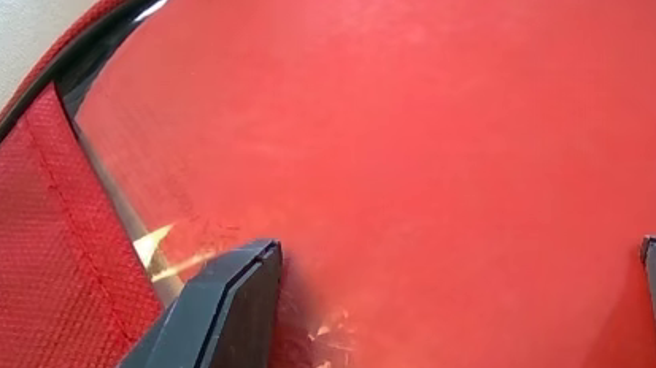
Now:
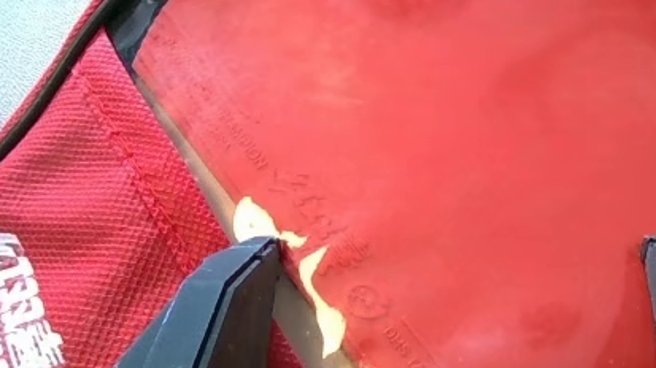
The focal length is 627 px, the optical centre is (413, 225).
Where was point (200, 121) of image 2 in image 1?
[136, 173]
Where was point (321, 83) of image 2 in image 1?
[264, 134]
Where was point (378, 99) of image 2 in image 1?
[320, 151]
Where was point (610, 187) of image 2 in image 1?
[548, 245]
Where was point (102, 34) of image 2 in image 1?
[50, 87]
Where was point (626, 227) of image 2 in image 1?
[562, 286]
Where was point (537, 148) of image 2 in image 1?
[476, 203]
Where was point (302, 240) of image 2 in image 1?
hidden
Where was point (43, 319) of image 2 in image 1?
out of view
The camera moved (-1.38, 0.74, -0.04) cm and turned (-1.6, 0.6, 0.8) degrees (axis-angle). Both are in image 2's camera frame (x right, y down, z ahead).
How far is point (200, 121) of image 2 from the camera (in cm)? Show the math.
Same point in image 1: (136, 173)
Lens distortion: small
Without the rotation = (136, 173) rotated by (1.6, -0.6, -0.8) degrees = (127, 159)
Shift in x = 127 − 200 = -73 px
Pixels from centre = 127 − 413 = -286 px
Depth = (focal length × move right − pixels from centre × move ahead) ÷ shift = (627 × (-1.38) − (-286) × (-0.04)) ÷ (-73) = (-865.26 − 11.44) ÷ (-73) = -876.7 ÷ (-73) = 12.0 cm
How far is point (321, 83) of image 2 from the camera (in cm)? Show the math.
Same point in image 1: (264, 134)
Lens distortion: small
Without the rotation = (264, 134) rotated by (1.6, -0.6, -0.8) degrees = (255, 118)
Shift in x = 255 − 321 = -66 px
Pixels from centre = 255 − 413 = -158 px
Depth = (focal length × move right − pixels from centre × move ahead) ÷ shift = (627 × (-1.38) − (-158) × (-0.04)) ÷ (-66) = (-865.26 − 6.32) ÷ (-66) = -871.58 ÷ (-66) = 13.2 cm
